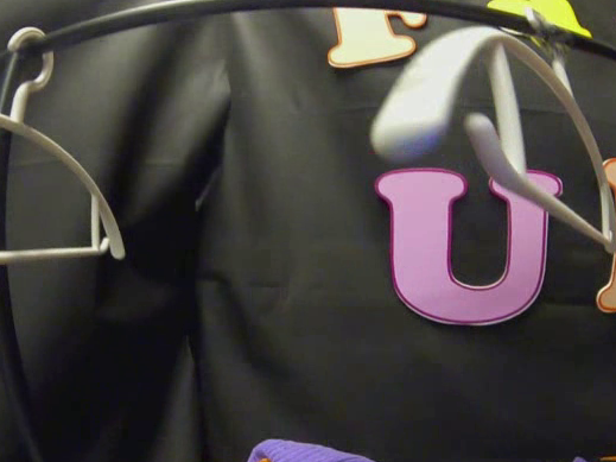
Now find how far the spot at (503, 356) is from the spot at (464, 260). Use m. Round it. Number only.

0.19

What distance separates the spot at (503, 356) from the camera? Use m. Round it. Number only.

0.52

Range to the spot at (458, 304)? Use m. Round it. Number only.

0.57

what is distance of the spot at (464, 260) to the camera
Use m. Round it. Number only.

0.58

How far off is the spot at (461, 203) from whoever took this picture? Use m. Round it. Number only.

0.59

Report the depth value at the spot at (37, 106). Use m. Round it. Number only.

0.37

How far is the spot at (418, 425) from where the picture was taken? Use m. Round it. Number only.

0.55

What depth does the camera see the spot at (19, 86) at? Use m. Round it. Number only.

0.19

